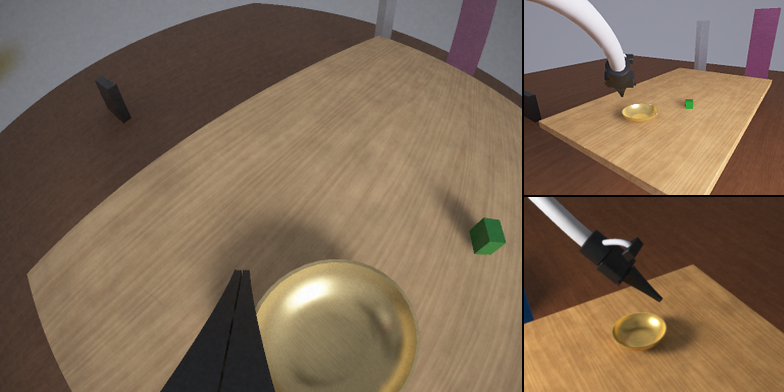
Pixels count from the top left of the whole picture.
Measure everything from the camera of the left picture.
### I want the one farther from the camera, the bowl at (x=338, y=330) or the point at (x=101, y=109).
The point at (x=101, y=109)

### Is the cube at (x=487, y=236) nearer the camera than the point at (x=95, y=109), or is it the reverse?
The cube at (x=487, y=236)

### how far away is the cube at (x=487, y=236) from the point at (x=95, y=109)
2636 millimeters

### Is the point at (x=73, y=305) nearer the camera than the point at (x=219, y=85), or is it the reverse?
The point at (x=73, y=305)

